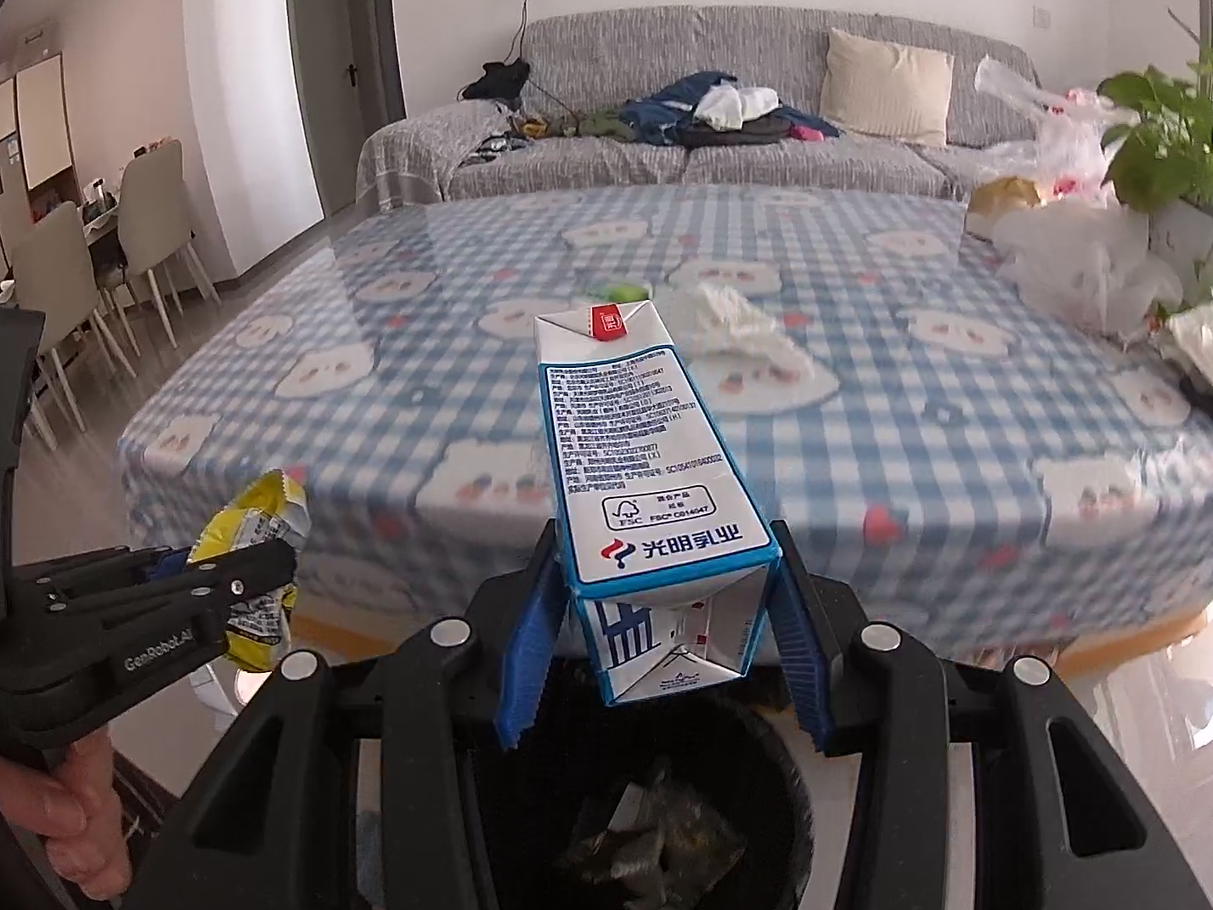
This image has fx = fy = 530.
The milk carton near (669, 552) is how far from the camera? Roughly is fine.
10 cm

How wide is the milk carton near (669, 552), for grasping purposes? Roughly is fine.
4 cm

